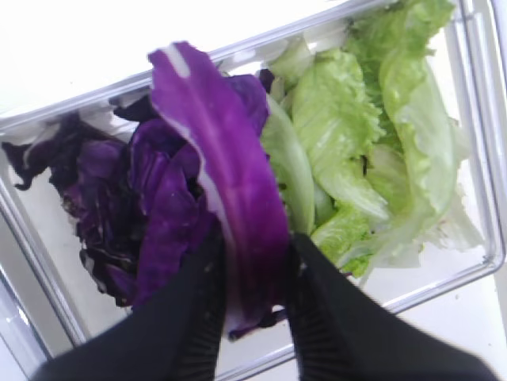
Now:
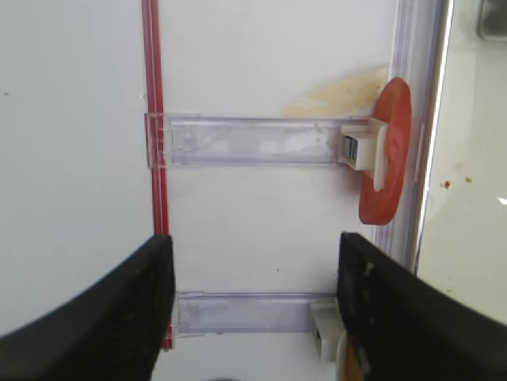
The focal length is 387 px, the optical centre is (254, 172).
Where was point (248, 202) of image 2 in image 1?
out of view
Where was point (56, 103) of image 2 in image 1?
out of view
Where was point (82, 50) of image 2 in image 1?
out of view
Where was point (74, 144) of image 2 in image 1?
out of view
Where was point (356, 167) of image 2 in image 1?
out of view
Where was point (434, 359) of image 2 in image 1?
on the gripper
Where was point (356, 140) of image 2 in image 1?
out of view
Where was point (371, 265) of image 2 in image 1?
on the gripper
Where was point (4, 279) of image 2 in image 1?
out of view
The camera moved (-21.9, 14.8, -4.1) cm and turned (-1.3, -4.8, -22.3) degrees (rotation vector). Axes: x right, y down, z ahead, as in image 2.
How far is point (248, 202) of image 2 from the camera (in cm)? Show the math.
In image 1: out of view, so can't triangulate
Depth: about 28.9 cm
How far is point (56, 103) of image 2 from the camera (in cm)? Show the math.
In image 1: out of view, so can't triangulate
Depth: about 26.8 cm
